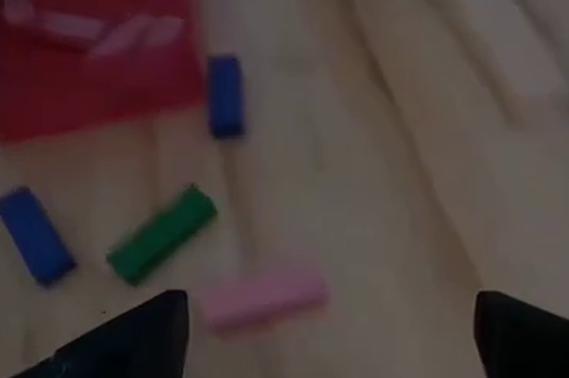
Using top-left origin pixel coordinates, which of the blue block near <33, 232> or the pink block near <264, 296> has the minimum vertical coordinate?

the blue block

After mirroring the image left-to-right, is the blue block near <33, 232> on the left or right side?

right

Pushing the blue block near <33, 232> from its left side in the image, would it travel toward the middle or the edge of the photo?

the middle

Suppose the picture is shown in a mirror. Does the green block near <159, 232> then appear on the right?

yes

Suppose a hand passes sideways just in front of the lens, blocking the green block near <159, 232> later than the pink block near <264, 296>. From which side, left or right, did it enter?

right

